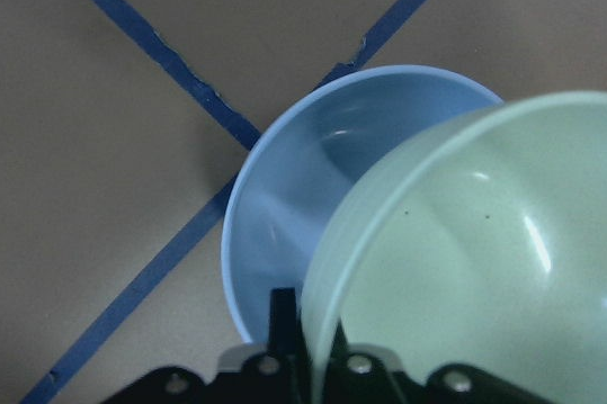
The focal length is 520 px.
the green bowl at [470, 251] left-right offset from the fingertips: 7.1 cm to the right
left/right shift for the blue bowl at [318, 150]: 1.4 cm to the right
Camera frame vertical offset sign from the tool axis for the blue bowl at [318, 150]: up
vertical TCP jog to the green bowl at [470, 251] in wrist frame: 0.5 cm up
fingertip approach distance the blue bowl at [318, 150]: 8.2 cm
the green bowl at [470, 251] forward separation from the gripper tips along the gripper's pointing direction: 5.0 cm
